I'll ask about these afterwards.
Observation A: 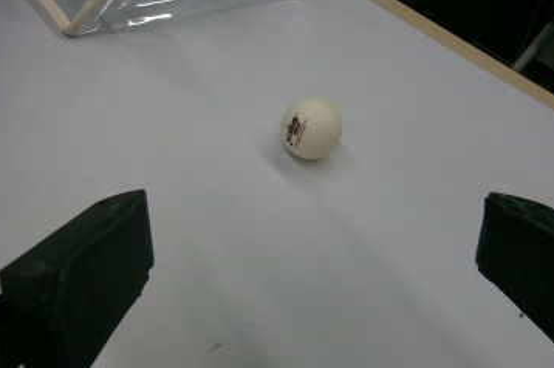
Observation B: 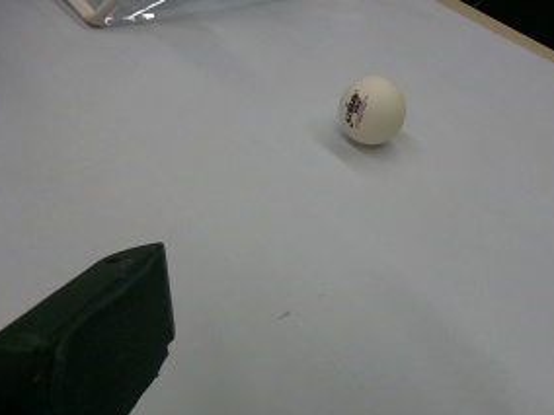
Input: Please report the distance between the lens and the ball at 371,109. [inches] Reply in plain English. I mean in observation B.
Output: The range from the camera to the ball at 371,109 is 9.3 inches.
